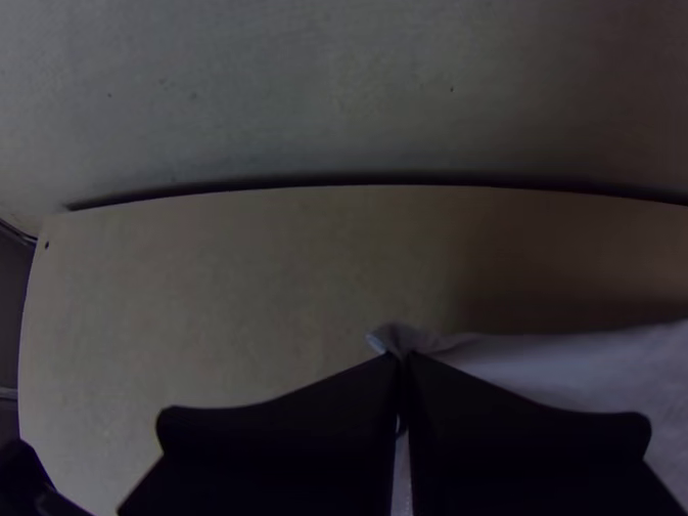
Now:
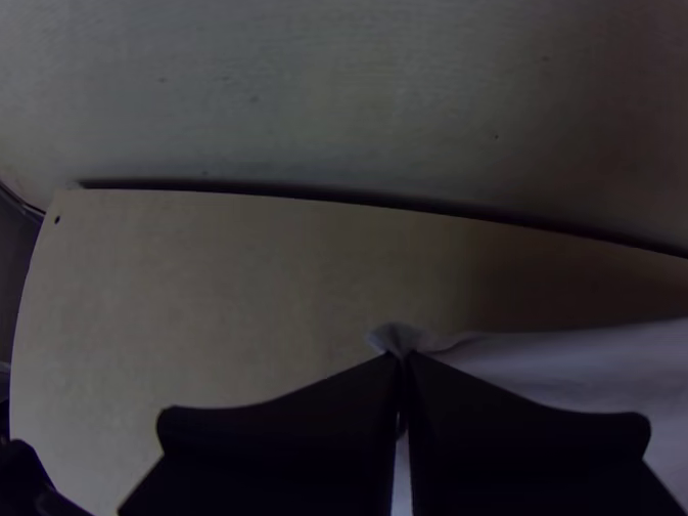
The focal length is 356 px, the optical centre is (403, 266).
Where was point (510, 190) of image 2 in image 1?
[504, 152]
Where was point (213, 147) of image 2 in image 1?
[189, 150]
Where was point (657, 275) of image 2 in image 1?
[677, 230]
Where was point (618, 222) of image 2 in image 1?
[628, 176]
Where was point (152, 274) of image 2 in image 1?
[143, 285]
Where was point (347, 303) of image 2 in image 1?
[337, 291]
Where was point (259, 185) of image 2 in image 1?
[243, 182]
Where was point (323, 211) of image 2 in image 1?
[306, 198]
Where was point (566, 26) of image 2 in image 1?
out of view
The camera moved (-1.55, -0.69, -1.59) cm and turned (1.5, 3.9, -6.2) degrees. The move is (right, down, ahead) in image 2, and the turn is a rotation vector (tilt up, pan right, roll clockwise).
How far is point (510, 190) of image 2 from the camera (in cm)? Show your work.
Match in image 1: (504, 152)
Lens distortion: too large to triangulate
Depth by eye ≈ 20.8 cm
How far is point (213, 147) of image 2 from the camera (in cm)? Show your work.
Match in image 1: (189, 150)
Lens distortion: too large to triangulate
Depth by eye ≈ 18.4 cm
